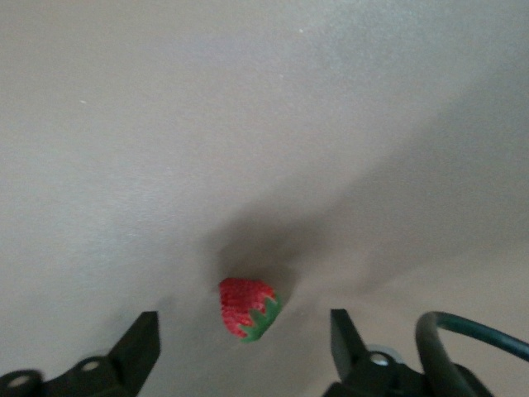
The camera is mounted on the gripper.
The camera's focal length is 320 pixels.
Width across the strawberry, please. Answer in inches. Format: JSON
Answer:
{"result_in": 1.3}
